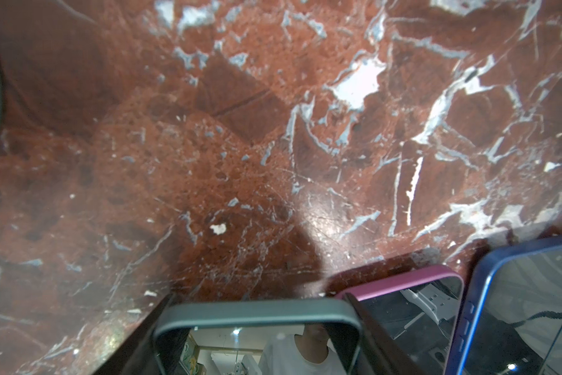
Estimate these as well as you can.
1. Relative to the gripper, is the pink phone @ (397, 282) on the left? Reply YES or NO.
NO
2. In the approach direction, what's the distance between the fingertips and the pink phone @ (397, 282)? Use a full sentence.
To be level with the pink phone @ (397, 282), the gripper must still advance 1.0 cm.
